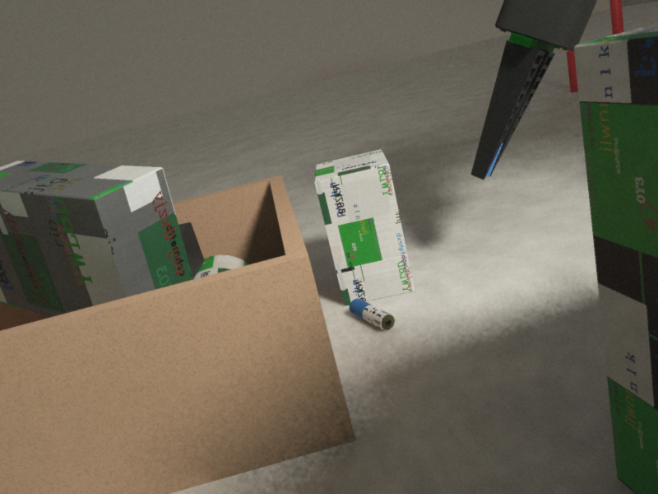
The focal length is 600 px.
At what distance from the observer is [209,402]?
34.2cm

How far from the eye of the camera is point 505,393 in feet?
1.219

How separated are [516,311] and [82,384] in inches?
12.27

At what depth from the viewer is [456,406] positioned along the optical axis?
0.371m

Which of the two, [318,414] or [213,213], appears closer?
[318,414]

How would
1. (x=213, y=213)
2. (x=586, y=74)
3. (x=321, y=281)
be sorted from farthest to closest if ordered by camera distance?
(x=321, y=281), (x=213, y=213), (x=586, y=74)

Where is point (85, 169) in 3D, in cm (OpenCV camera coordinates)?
(-17.1, -5.5, 42.5)

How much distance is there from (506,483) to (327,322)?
0.248 metres

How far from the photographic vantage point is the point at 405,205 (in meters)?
0.820

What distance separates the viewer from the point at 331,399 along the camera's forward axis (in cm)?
35.2

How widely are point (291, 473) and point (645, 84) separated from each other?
267 millimetres

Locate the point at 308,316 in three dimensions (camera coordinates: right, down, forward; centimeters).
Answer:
(-1.1, 3.9, 33.6)

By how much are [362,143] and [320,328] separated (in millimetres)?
1091

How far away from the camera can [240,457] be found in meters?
0.355

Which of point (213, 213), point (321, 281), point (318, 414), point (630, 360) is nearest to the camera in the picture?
point (630, 360)

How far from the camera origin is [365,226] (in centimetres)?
52.7

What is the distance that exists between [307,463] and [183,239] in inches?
8.18

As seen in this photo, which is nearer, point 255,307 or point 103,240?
point 255,307

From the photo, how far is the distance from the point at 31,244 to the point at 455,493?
0.317 meters

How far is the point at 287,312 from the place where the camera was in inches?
13.12

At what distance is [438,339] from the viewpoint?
45.4 cm

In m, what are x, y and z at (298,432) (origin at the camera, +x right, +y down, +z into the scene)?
(-0.018, 0.109, 0.355)
